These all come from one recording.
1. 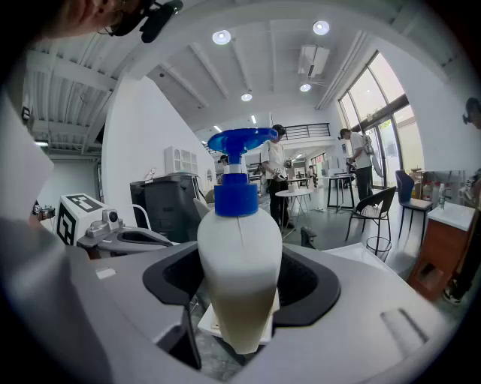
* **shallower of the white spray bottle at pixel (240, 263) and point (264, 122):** The white spray bottle at pixel (240, 263).
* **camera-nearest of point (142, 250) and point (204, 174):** Point (142, 250).
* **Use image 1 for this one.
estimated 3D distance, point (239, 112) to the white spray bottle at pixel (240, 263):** 7.10 meters.
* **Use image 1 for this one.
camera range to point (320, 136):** 4.95 meters.
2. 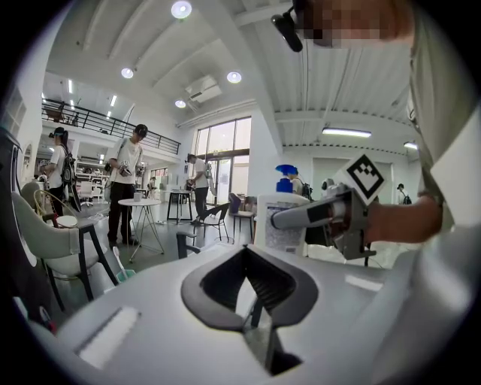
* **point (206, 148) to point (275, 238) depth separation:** 5.31 meters.
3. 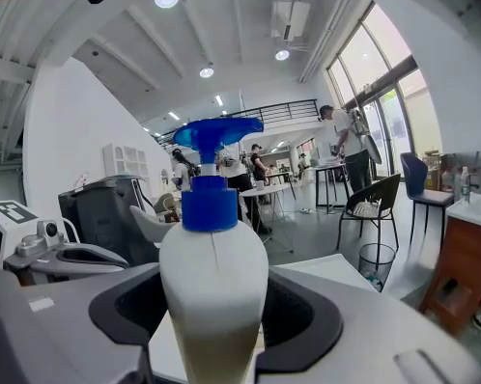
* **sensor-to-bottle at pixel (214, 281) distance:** 0.06 meters.
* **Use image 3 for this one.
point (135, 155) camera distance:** 2.53 meters.
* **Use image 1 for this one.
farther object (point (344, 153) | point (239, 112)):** Point (239, 112).
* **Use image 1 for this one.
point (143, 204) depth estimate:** 1.08 meters.
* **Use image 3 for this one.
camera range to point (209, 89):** 5.46 meters.
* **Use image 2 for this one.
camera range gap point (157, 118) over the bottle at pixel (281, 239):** 4.30 meters.
